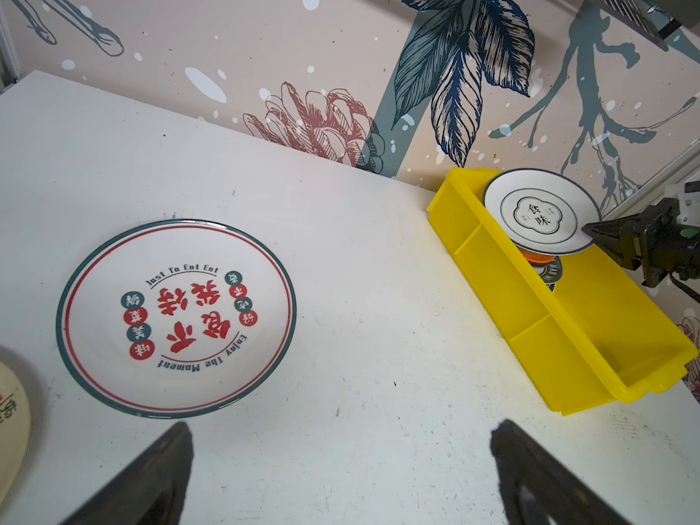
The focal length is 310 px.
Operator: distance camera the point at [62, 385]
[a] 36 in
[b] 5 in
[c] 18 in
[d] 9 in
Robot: d
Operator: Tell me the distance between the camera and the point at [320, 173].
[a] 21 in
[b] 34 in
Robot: a
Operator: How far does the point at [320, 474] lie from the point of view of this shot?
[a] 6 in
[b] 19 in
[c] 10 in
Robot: c
